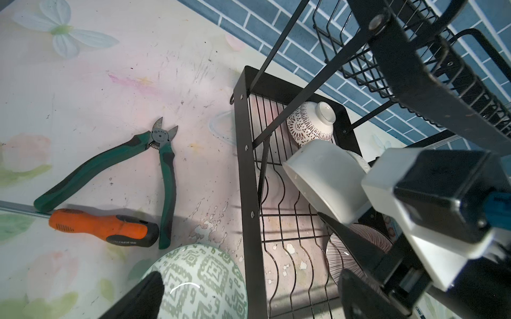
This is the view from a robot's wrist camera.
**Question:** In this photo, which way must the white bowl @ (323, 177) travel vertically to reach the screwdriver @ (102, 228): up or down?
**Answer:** down

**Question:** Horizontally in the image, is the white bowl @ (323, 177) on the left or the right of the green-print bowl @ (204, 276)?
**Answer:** right

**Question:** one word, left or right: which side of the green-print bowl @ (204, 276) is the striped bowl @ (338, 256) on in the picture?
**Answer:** right

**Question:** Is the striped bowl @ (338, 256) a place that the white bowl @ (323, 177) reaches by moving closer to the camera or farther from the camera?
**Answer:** farther

